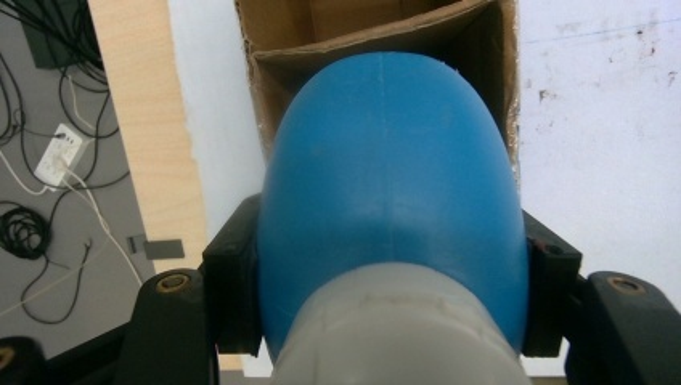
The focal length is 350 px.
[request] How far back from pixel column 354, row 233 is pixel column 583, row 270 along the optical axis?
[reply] 22.9 centimetres
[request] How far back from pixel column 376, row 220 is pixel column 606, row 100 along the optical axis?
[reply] 20.0 centimetres
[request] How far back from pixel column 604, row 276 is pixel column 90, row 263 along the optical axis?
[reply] 114.1 centimetres
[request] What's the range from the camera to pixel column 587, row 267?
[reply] 29.9 centimetres
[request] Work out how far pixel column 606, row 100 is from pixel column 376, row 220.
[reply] 29.3 centimetres
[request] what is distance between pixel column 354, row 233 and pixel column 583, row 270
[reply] 31.4 centimetres
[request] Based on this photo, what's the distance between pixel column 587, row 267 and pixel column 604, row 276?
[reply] 28.2 centimetres
